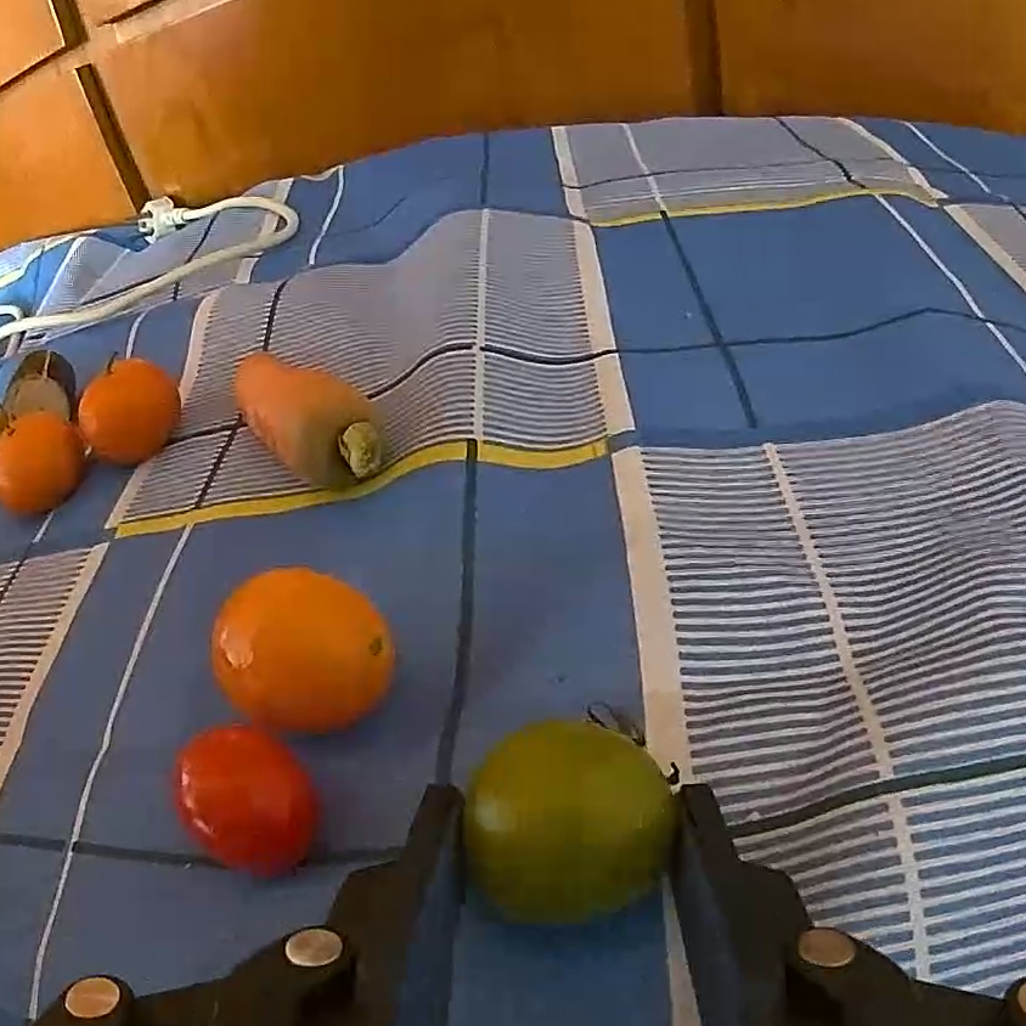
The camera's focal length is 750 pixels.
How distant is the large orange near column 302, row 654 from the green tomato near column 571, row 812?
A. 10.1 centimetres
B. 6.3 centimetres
B
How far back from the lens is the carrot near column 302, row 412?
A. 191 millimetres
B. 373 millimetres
A
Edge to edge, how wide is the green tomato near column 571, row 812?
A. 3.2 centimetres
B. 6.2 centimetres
A
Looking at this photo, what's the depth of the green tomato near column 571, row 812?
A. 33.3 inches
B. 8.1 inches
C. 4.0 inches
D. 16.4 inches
C
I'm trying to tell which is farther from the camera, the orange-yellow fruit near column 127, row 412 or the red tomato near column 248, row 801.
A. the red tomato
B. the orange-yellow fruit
B
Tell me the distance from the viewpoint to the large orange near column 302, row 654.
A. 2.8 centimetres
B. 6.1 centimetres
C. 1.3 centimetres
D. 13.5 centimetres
D
